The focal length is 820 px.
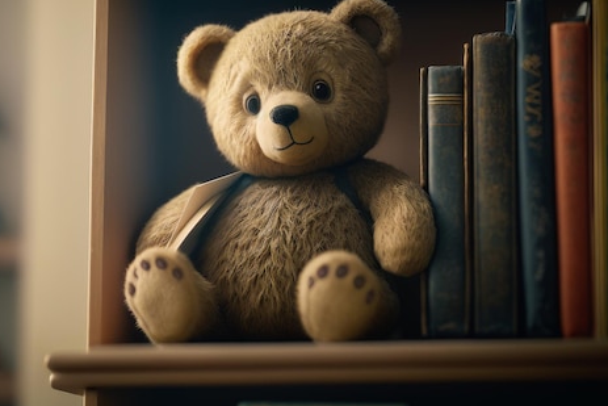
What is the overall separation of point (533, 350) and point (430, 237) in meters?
0.14

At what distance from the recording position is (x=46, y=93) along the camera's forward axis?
46.6 inches

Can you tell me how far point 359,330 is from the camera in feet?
2.36

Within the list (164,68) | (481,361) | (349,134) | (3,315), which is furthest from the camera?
(3,315)

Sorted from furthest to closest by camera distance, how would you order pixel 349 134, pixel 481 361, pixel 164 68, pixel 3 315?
pixel 3 315
pixel 164 68
pixel 349 134
pixel 481 361

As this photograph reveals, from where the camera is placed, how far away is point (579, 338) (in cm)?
72

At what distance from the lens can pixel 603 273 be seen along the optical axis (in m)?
0.72

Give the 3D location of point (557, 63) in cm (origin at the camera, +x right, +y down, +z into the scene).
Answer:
(23, -13, 75)

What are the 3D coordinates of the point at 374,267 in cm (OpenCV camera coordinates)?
(7, 6, 80)

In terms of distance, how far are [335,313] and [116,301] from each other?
0.23 metres

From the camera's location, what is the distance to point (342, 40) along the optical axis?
0.84 meters

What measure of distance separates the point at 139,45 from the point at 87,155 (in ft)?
1.05

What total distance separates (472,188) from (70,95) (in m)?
0.66

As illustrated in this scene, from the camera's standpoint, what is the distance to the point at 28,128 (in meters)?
1.61

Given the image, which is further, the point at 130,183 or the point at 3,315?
the point at 3,315

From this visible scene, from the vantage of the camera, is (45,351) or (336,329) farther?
(45,351)

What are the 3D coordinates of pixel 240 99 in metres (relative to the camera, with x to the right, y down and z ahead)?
(-0.06, -0.11, 0.83)

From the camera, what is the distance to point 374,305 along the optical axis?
0.72m

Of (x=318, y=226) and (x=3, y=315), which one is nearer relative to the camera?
(x=318, y=226)

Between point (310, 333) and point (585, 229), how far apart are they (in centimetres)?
26

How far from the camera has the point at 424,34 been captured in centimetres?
102

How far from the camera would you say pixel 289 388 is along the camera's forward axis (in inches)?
35.6

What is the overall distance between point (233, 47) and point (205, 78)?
52 millimetres
